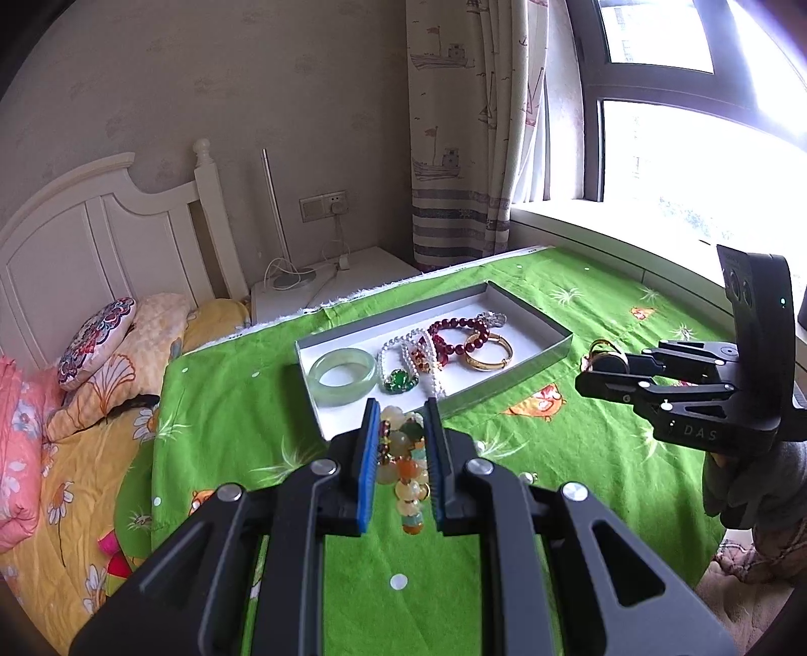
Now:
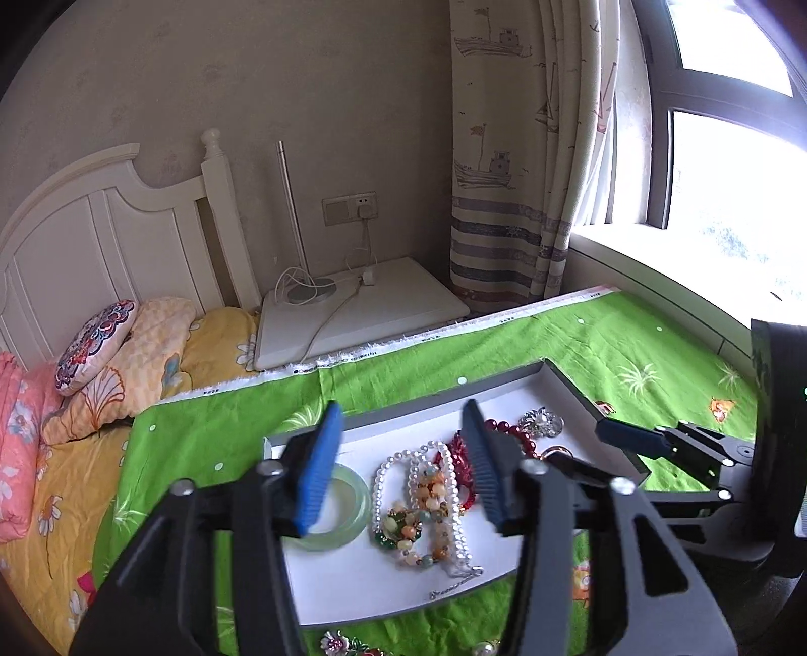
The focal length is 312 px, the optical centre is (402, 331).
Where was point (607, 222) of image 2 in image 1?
[545, 199]
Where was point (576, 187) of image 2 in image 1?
[511, 171]
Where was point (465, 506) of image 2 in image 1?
[442, 364]
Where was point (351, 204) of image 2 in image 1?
[325, 202]
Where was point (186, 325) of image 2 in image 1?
[184, 315]
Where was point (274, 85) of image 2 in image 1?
[255, 100]
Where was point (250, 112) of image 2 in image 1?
[235, 124]
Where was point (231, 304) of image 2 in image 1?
[222, 296]
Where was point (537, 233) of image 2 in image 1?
[485, 213]
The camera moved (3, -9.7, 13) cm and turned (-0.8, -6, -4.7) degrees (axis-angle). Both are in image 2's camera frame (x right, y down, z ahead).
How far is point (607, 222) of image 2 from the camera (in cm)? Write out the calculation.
Same point in image 1: (545, 199)
Lens distortion: too large to triangulate
Depth: about 63.5 cm
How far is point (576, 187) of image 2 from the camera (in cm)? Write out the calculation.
Same point in image 1: (511, 171)
Lens distortion: too large to triangulate
Depth: about 46.6 cm
